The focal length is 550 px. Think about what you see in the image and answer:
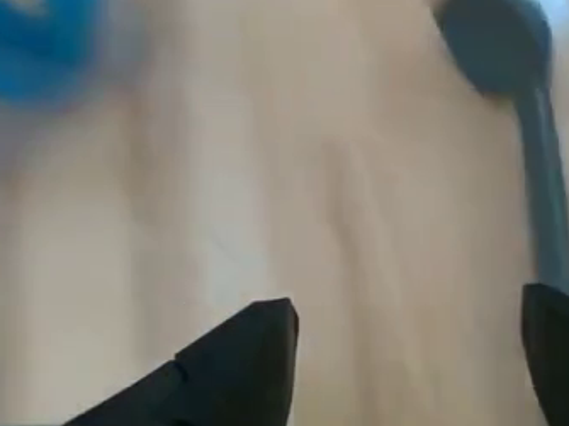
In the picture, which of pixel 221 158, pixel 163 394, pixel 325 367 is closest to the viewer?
pixel 163 394

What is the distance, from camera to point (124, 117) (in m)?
0.228

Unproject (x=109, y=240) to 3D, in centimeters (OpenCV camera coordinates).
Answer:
(-6.4, 1.0, 21.3)

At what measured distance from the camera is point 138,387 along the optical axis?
7.0 cm

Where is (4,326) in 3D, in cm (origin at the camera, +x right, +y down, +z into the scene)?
(-9.8, 4.0, 20.7)

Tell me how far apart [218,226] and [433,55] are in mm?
112

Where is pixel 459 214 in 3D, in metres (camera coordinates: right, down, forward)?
(0.065, 0.001, 0.198)

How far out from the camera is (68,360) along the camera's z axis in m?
0.200

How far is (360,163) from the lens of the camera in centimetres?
21.0

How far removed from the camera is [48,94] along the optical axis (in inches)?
9.30

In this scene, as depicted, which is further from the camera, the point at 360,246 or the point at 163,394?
the point at 360,246

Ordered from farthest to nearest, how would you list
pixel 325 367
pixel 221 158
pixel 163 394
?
pixel 221 158 > pixel 325 367 > pixel 163 394

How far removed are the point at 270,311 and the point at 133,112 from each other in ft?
0.516

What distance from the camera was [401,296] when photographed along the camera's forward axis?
192 millimetres

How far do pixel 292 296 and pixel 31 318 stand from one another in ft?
0.305

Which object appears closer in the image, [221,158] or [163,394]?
[163,394]

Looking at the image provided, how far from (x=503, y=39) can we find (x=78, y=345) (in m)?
0.199

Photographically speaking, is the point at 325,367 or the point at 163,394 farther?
the point at 325,367

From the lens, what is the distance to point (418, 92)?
0.217 m

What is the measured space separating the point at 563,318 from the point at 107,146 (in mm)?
187

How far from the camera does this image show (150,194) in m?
0.217

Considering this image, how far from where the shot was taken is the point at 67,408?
0.194 meters

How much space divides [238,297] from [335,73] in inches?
3.87
